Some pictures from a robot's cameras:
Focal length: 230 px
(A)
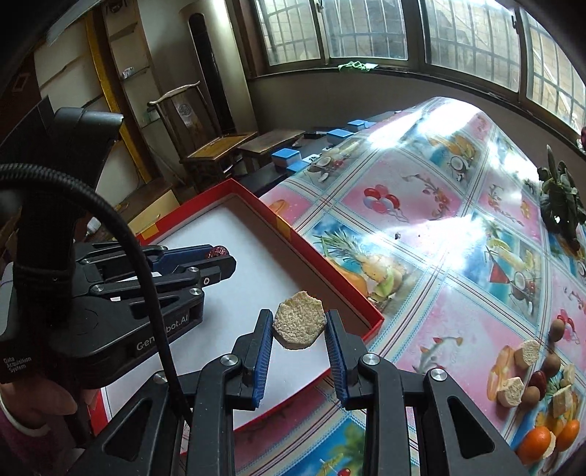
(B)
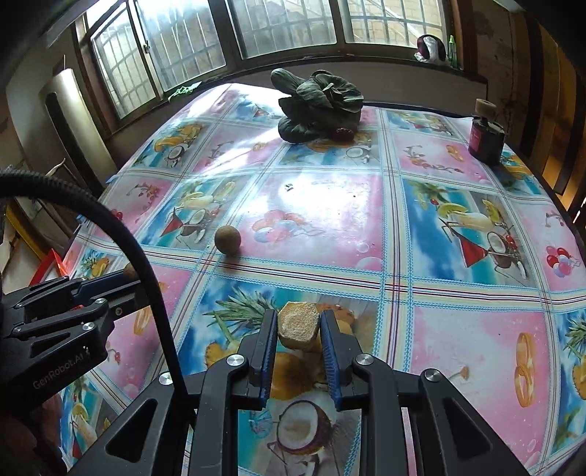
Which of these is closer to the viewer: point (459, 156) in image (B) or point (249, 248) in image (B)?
Point (249, 248) in image (B).
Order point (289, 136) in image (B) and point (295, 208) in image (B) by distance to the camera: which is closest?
Point (295, 208) in image (B), I think.
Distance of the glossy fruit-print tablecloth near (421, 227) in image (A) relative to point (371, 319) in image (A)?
I get 14.5 centimeters.
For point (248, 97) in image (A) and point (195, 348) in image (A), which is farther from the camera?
Farther: point (248, 97) in image (A)
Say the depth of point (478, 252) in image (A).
19.2 centimeters, roughly.
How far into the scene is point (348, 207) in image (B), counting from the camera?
Somewhere near 19.5 centimeters.
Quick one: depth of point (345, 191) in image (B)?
I'd estimate 21.1 centimeters.
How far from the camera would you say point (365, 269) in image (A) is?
20.8 centimeters, roughly.
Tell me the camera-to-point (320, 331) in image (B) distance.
Point (320, 331) in image (B) sits about 11.6 centimeters away.
